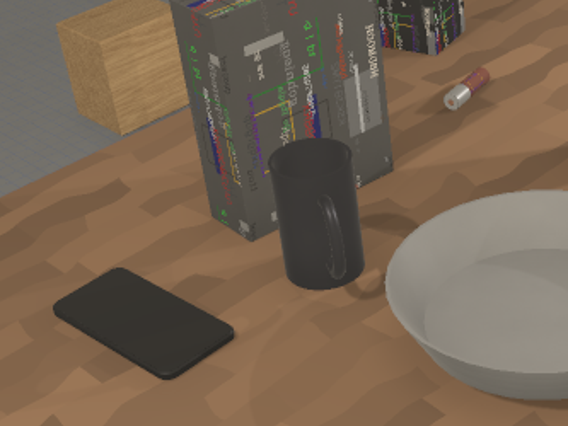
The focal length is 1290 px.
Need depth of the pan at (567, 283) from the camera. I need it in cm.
The camera is 101.3 cm from the pan at (567, 283).
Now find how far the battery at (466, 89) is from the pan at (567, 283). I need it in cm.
roughly 33.7 cm
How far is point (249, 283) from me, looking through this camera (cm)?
I'd estimate 107.9 cm.
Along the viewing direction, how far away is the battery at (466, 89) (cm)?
Maybe 129.4 cm.
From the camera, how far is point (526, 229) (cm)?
It's about 106.0 cm away.
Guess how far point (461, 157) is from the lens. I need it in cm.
It's about 121.1 cm away.
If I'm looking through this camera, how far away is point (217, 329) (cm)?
Approximately 101.7 cm.
